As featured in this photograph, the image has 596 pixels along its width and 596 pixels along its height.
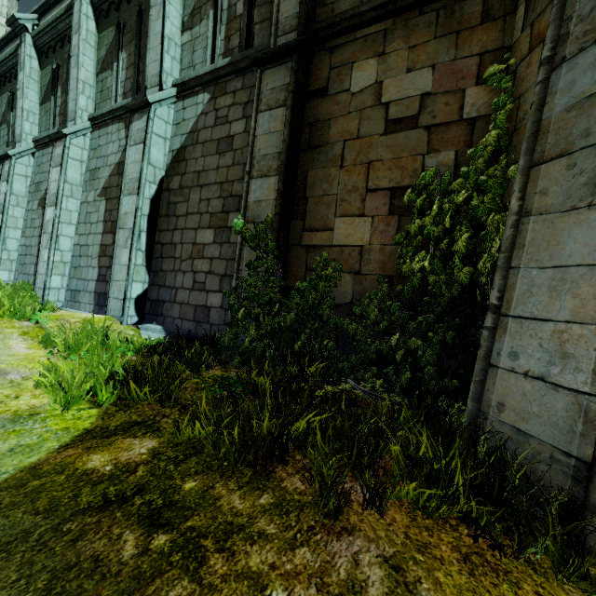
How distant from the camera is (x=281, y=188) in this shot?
470cm

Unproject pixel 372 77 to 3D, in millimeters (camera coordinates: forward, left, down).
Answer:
(4730, -1175, -3496)

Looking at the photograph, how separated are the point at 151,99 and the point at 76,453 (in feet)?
23.3

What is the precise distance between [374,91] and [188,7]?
5616 millimetres

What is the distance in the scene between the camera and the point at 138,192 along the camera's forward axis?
644cm

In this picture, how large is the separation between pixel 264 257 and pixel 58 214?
7387 millimetres

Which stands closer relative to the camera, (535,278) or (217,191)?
(535,278)

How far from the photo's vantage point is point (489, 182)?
3484 mm

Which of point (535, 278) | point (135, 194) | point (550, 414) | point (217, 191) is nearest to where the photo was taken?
point (550, 414)

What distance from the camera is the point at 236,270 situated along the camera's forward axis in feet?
16.3

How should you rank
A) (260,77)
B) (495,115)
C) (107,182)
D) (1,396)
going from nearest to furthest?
(1,396) → (495,115) → (260,77) → (107,182)

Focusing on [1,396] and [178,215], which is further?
[178,215]

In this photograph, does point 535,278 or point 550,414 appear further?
point 535,278

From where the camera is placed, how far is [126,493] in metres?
1.72

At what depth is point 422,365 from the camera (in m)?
3.64

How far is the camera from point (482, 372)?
242 centimetres

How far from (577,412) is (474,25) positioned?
5.03 meters

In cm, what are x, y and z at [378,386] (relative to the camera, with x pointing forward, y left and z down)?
(370, -100, 110)

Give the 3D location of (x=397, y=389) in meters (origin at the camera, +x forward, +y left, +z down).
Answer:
(3.73, -1.24, 1.15)

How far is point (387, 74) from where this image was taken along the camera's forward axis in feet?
15.1

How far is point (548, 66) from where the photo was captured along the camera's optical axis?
2.39m

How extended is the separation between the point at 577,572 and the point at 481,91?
16.1 ft

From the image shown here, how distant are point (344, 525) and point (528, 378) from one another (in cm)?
160
